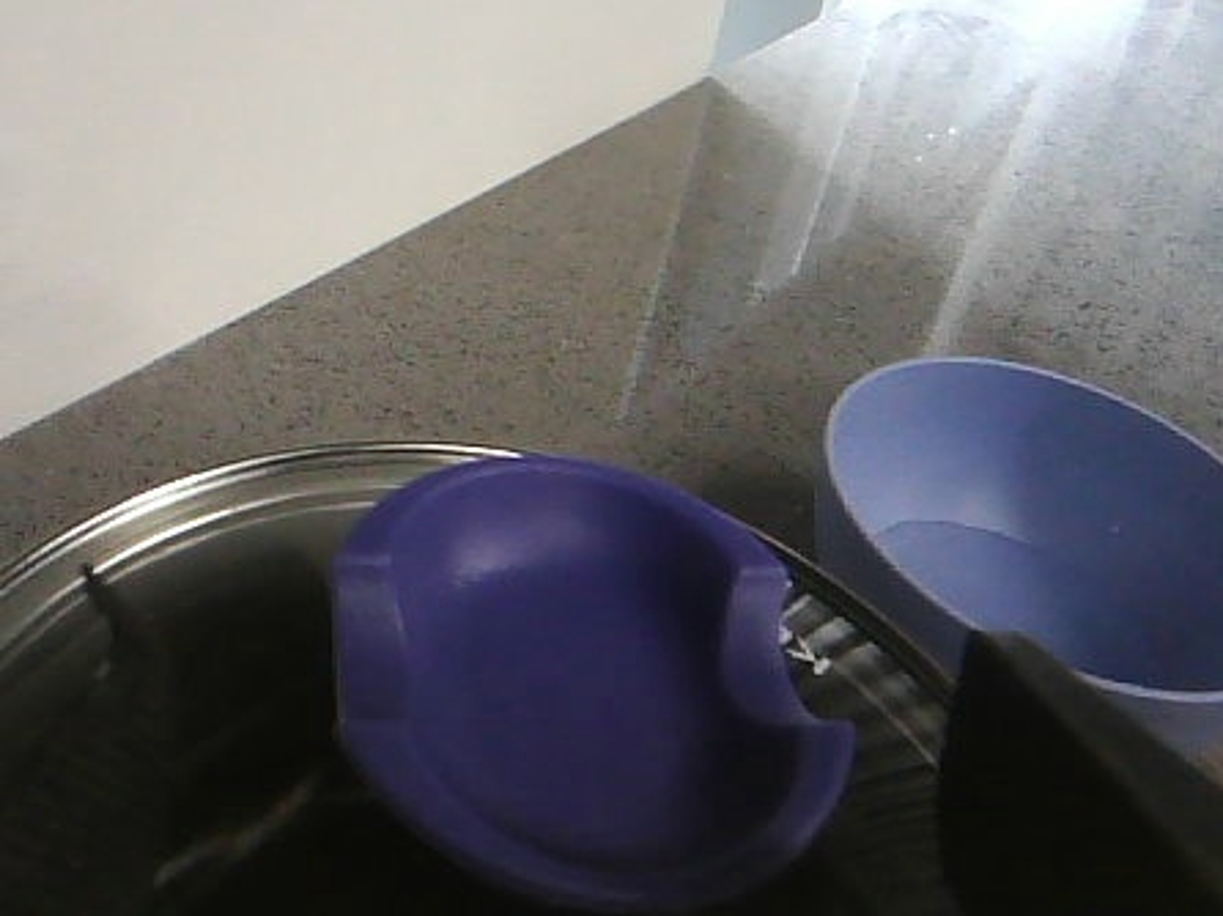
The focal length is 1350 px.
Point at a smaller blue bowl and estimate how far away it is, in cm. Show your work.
Pixel: (566, 692)
Edges: (338, 684), (791, 684)
Apparent size = 791 - 338 = 453 px
True size ~ 5.1 cm
Distance from the camera = focal length * true size / apparent size = 1350 * 5.1 / 453 = 15.2 cm
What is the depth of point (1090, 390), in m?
0.46
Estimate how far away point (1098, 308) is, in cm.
66.0
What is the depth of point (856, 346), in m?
0.59
